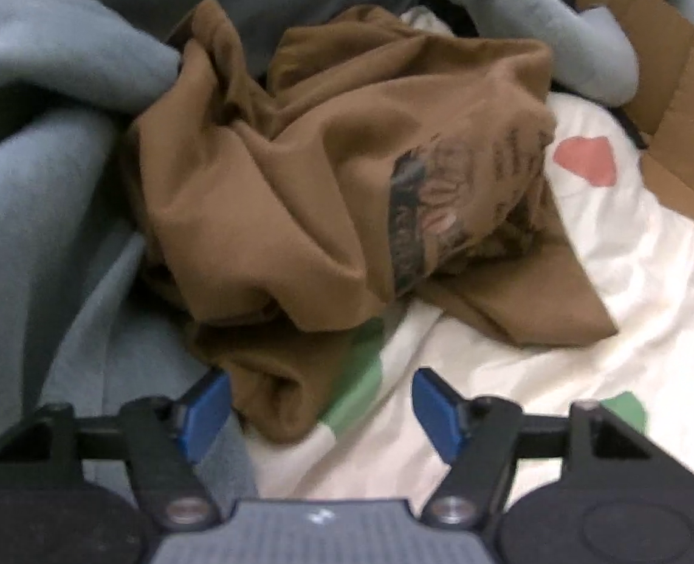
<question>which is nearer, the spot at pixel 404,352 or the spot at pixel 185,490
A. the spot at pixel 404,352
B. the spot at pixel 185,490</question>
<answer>B</answer>
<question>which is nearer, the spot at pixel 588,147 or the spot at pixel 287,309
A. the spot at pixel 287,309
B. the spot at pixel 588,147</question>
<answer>A</answer>
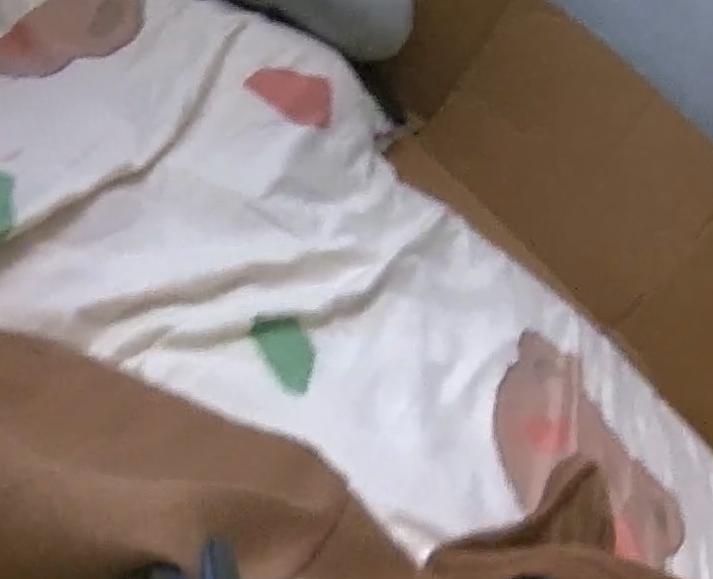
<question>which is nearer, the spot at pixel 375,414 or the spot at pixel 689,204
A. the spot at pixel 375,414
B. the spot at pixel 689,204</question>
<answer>A</answer>
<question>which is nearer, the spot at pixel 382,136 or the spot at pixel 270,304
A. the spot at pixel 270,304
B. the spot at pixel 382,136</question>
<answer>A</answer>
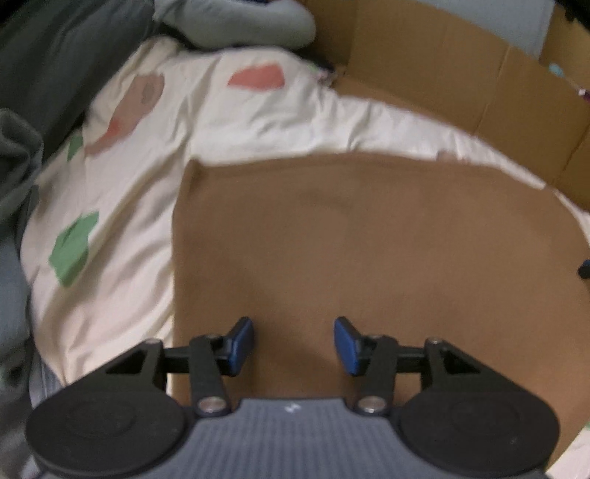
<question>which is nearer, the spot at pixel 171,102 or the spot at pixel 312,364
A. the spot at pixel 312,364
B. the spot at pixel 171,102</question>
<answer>A</answer>
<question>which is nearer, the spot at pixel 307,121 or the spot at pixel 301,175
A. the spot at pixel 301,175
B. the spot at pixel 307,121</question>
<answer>A</answer>
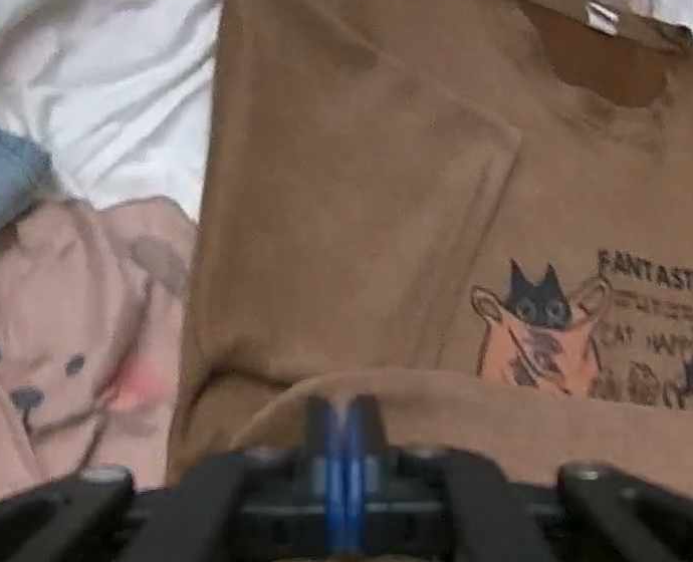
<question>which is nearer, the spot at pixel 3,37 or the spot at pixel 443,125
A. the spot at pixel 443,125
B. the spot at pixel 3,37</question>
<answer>B</answer>
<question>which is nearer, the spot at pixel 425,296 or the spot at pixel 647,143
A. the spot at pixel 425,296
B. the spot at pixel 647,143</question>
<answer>A</answer>
